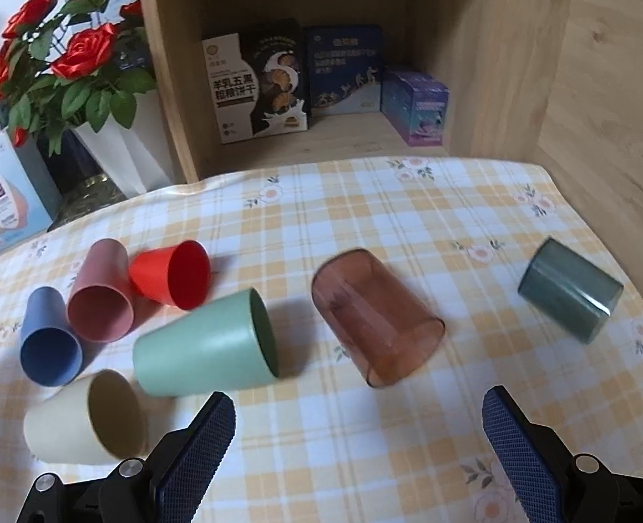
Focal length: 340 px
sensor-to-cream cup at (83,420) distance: 17 cm
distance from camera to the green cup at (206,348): 22 cm
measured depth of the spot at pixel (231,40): 50 cm
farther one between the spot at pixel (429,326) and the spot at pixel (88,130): the spot at pixel (88,130)
